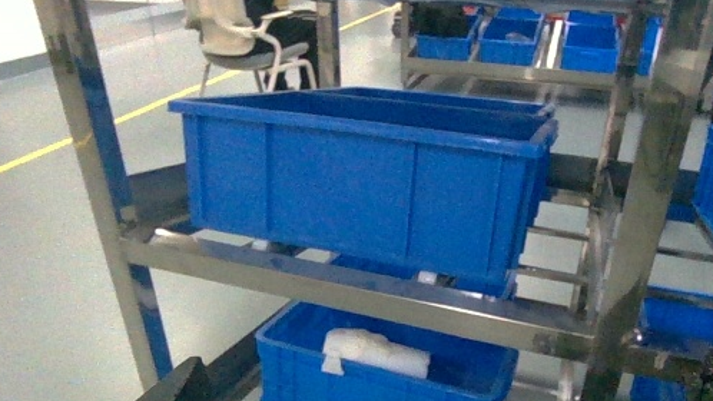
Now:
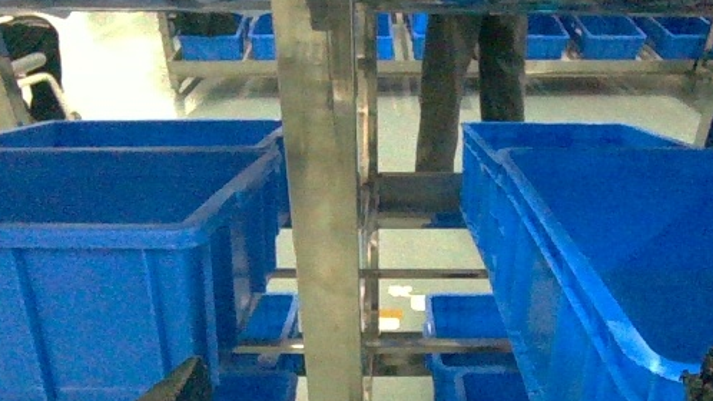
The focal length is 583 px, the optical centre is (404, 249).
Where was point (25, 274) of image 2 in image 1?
[416, 161]
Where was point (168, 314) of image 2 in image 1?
[503, 205]
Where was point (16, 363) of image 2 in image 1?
[392, 224]
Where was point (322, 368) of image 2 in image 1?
[629, 247]
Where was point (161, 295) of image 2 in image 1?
[502, 191]
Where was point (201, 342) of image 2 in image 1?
[516, 233]
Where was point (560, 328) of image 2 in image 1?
out of view
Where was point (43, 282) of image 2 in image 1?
[426, 170]
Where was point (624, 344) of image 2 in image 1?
out of view
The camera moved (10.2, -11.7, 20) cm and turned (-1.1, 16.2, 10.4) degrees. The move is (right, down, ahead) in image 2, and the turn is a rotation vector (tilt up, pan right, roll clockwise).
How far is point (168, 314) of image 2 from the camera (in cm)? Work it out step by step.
In image 1: (503, 205)
Lens distortion: small
Without the rotation = (503, 205) rotated by (1.1, -16.2, -10.4) degrees = (327, 192)
Parallax in x = 327 − 168 = 159 px
Pixels from centre = 327 − 404 = -77 px
Depth = (focal length × move right − pixels from centre × move ahead) ÷ parallax = (583 × 10.2 − (-77) × 20) ÷ 159 = (5946.6 − (-1540)) ÷ 159 = 7486.6 ÷ 159 = 47.1 cm
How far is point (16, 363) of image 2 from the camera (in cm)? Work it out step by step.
In image 1: (392, 224)
Lens distortion: small
Without the rotation = (392, 224) rotated by (1.1, -16.2, -10.4) degrees = (217, 229)
Parallax in x = 217 − 16 = 201 px
Pixels from centre = 217 − 404 = -187 px
Depth = (focal length × move right − pixels from centre × move ahead) ÷ parallax = (583 × 10.2 − (-187) × 20) ÷ 201 = (5946.6 − (-3740)) ÷ 201 = 9686.6 ÷ 201 = 48.2 cm
